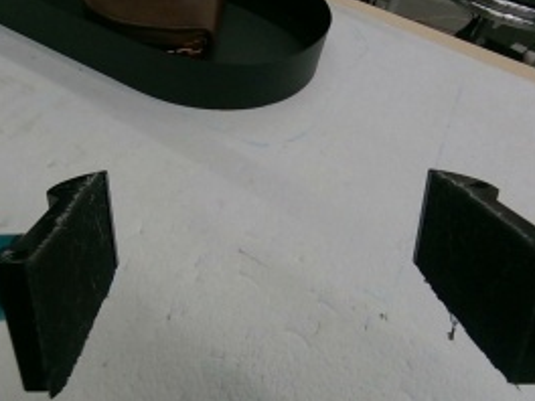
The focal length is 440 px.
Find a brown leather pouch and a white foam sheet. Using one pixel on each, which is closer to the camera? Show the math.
Brown leather pouch: at (161, 11), depth ≈ 25.9 cm
White foam sheet: at (270, 357), depth ≈ 16.0 cm
Comparison: 16.0 < 25.9
Closer: white foam sheet
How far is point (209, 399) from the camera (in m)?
0.147
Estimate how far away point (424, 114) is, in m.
0.276
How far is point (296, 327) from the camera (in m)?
0.169
